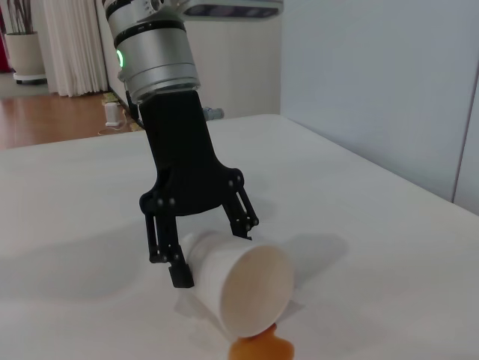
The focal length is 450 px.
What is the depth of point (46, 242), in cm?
45.8
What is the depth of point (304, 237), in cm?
45.5
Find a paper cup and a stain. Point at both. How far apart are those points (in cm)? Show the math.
Paper cup: at (253, 303), depth ≈ 31.4 cm
Stain: at (263, 346), depth ≈ 31.8 cm
Offset across the image ≈ 3.2 cm
Depth offset = 31.8 − 31.4 = 0.4 cm
Straight-line distance = √(offset across the image² + depth offset²) = √(3.2² + 0.4²) = 3.2 cm
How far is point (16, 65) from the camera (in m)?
3.308
